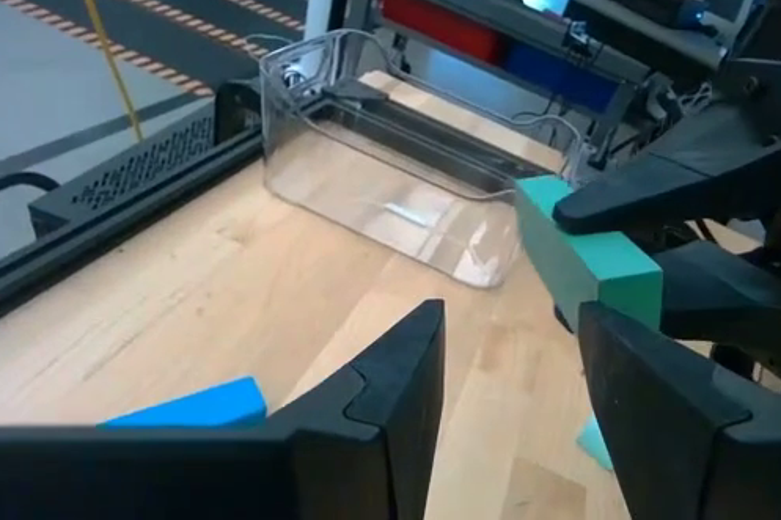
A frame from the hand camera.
Query: If each half of the frame held a separate inventory, which half's inventory, left or right, would contain the teal block at (594,267)?
Result: Right.
Query: If someone meant to list the teal block at (594,267) and the blue bar block at (228,404) from left to right but mistakenly went right to left, which would they name first, the blue bar block at (228,404) or the teal block at (594,267)?
Result: The teal block.
Query: Suppose you skip the teal block at (594,267) except when it is nearer the camera than the blue bar block at (228,404). Do you skip the teal block at (594,267)?
Result: No.
Query: Would pulling the blue bar block at (228,404) to the left bring it closer to the centre of the photo?
Result: No.
Query: If they were matching objects, which would take up fewer pixels in this wrist-camera shot, the blue bar block at (228,404) or the teal block at (594,267)?
Result: The blue bar block.
